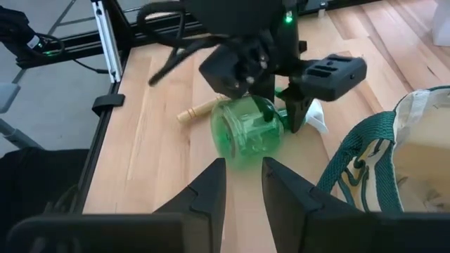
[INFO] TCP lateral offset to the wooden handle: Left by 45 mm.
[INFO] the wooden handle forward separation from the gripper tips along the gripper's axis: 246 mm.
